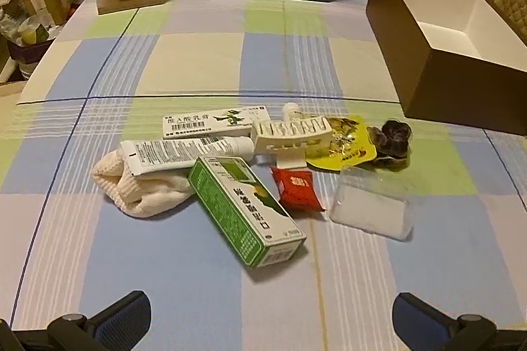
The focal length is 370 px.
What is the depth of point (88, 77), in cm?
49.4
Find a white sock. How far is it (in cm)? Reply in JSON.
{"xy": [137, 189], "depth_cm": 33.5}
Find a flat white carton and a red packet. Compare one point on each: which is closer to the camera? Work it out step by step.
Flat white carton: at (214, 122), depth ≈ 41.4 cm
Red packet: at (298, 188), depth ≈ 36.5 cm
Comparison: 36.5 < 41.4
Closer to the camera: red packet
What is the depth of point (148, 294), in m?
0.311
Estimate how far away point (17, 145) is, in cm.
40.6
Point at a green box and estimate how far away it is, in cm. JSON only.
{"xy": [245, 209], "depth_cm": 31.5}
